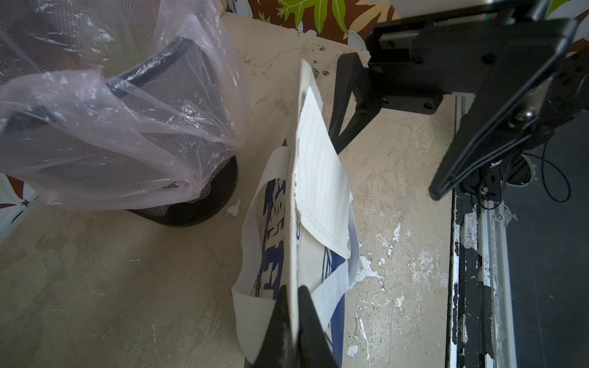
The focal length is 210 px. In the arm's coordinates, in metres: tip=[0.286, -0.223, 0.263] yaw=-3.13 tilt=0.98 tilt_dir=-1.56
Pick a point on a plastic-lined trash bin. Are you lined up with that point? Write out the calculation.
Plastic-lined trash bin: at (113, 138)
Where the gripper would land if lowered straight down: (292, 303)
Gap right in the image ≈ -0.114 m
Gap up in the image ≈ 0.083 m
Image right, in the arm's axes = (cos(yaw), sin(yaw)) = (cos(-3.13), sin(-3.13)) = (-1.000, -0.012)
Image up, in the arm's axes = (-sin(yaw), cos(yaw)) = (0.012, -1.000)
Move = gap right × image right + gap up × image up = -0.114 × (-1.000, -0.012) + 0.083 × (0.012, -1.000) = (0.115, -0.082) m
Target = tip + move = (0.286, -0.223) + (0.115, -0.082) = (0.401, -0.305) m
Length of the move = √(0.115² + (-0.082)²) = 0.141 m
Lined up (within 0.02 m)? 0.141 ≥ 0.02, so no
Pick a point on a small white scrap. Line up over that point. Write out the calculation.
Small white scrap: at (234, 210)
Where the gripper would land if lowered straight down: (292, 303)
Gap right in the image ≈ -0.105 m
Gap up in the image ≈ 0.138 m
Image right, in the arm's axes = (cos(yaw), sin(yaw)) = (cos(-3.13), sin(-3.13)) = (-1.000, -0.012)
Image up, in the arm's axes = (-sin(yaw), cos(yaw)) = (0.012, -1.000)
Move = gap right × image right + gap up × image up = -0.105 × (-1.000, -0.012) + 0.138 × (0.012, -1.000) = (0.107, -0.137) m
Target = tip + move = (0.286, -0.223) + (0.107, -0.137) = (0.393, -0.360) m
Length of the move = √(0.107² + (-0.137)²) = 0.174 m
Lined up before the move (within 0.02 m)? 0.174 ≥ 0.02, so no
